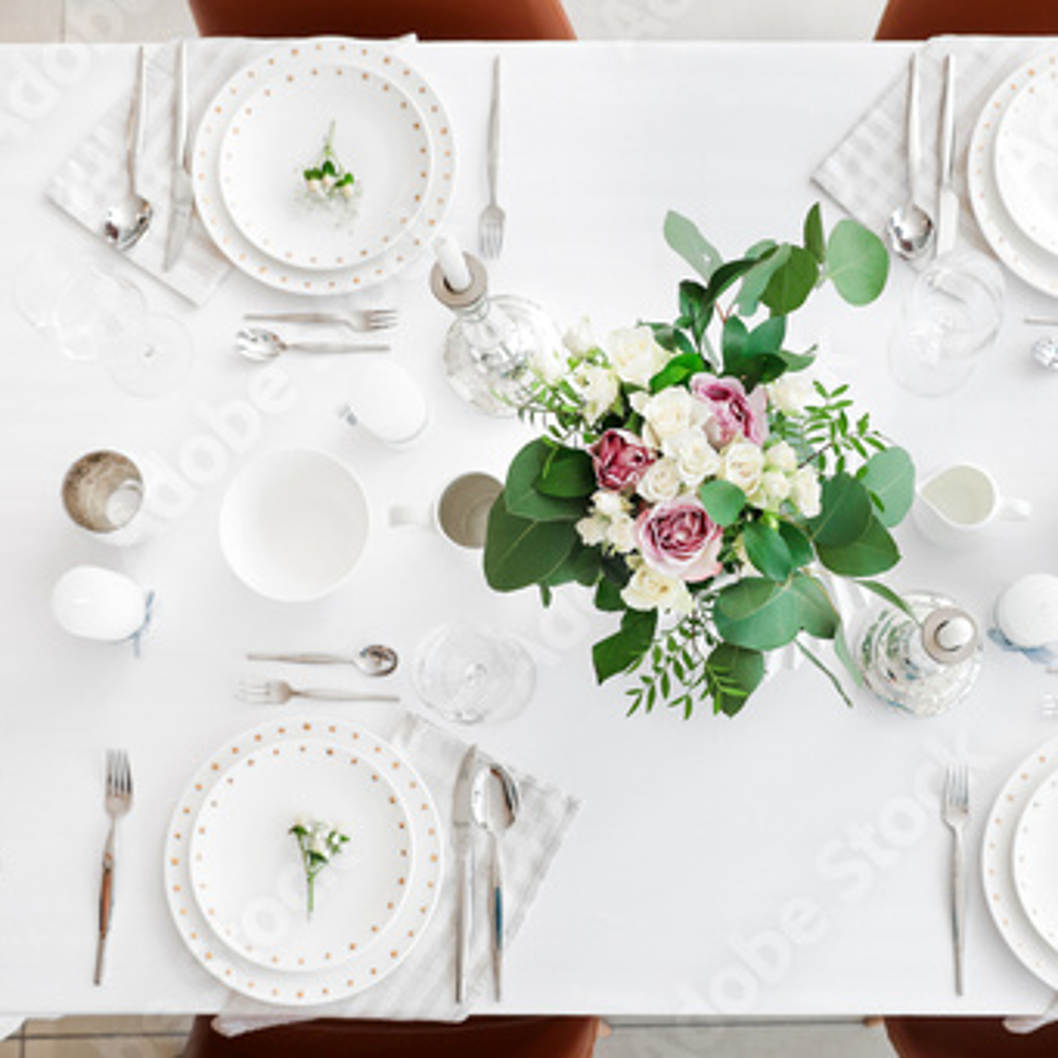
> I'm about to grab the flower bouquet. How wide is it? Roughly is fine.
Roughly 0.4 meters
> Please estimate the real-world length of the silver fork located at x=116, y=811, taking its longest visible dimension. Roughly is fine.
Roughly 0.2 meters
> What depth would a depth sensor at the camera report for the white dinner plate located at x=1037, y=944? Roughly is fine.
Roughly 1.5 meters
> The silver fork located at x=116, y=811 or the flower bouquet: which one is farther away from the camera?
The silver fork
